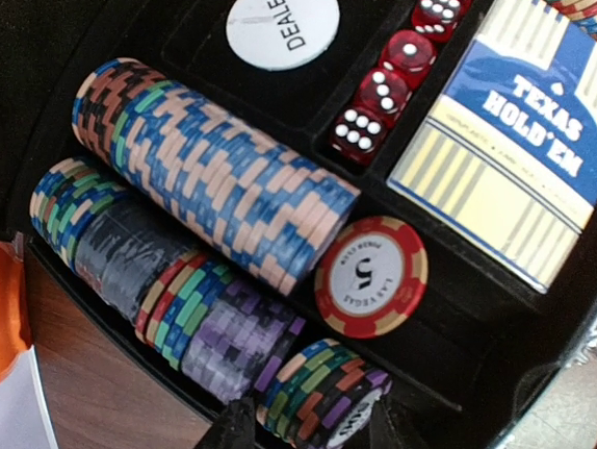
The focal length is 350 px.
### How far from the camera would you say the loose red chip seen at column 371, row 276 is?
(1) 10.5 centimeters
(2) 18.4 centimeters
1

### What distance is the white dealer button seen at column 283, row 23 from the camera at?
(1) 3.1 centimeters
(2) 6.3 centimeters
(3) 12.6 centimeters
3

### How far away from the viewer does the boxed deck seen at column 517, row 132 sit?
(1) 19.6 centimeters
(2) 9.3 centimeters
2

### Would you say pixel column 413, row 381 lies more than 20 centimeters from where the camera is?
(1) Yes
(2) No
2

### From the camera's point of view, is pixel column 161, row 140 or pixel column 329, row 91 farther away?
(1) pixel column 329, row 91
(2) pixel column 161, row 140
1

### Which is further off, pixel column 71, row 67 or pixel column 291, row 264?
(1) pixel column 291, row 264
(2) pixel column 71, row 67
2

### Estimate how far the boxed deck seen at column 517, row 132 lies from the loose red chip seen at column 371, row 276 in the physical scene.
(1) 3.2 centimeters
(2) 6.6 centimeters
2

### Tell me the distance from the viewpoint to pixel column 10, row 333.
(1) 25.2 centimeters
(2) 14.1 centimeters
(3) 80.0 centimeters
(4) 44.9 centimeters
2

